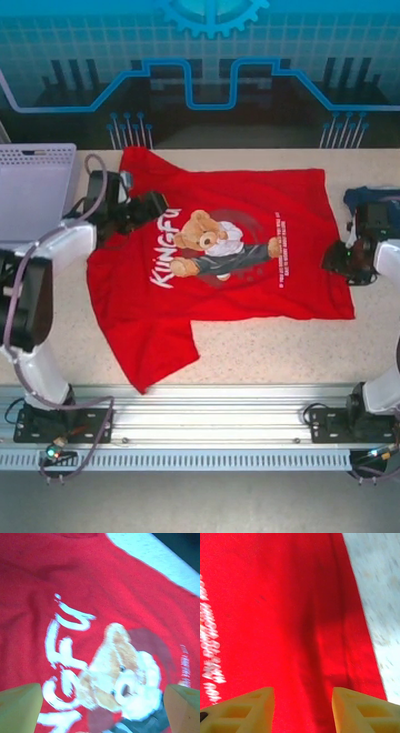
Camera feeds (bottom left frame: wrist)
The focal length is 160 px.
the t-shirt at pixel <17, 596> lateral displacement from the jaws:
Left by 9.2 cm
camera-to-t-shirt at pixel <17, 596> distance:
17.2 cm
